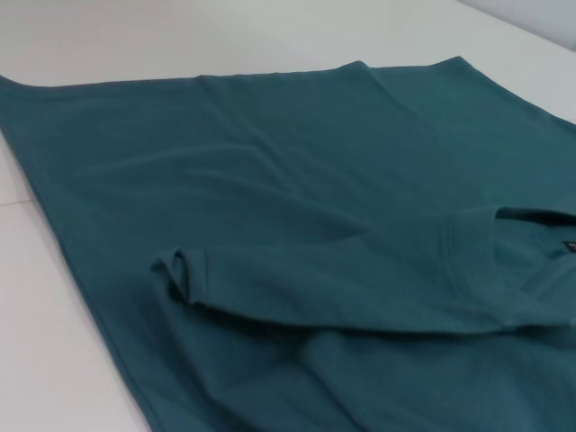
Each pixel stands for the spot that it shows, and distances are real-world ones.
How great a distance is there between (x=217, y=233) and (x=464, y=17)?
0.788 m

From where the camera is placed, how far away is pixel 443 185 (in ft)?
1.421

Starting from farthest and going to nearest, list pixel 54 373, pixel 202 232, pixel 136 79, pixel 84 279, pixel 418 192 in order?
pixel 136 79 → pixel 418 192 → pixel 202 232 → pixel 84 279 → pixel 54 373

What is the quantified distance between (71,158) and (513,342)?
301 millimetres

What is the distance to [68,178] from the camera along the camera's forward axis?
1.181 feet

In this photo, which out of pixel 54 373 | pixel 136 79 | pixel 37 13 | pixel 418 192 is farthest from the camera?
pixel 37 13

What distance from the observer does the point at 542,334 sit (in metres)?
0.303

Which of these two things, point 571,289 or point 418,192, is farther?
point 418,192

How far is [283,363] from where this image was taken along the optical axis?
0.261 meters

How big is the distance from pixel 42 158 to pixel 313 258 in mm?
197

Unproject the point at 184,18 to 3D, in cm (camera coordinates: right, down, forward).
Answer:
(-12.1, -24.8, 68.0)

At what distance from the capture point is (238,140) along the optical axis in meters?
0.442

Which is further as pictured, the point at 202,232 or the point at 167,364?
the point at 202,232

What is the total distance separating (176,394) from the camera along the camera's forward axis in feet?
0.782

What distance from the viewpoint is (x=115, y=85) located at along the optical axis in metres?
0.487

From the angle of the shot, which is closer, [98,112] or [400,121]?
[98,112]

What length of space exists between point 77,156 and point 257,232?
0.467 ft

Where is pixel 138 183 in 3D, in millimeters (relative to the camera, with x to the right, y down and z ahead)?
(-97, -25, 369)

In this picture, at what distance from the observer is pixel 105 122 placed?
42.8 cm

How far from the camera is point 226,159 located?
0.413m

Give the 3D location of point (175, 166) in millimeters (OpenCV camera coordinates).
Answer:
(-77, -39, 394)

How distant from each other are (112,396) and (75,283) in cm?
7.4

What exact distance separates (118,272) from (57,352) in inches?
2.23
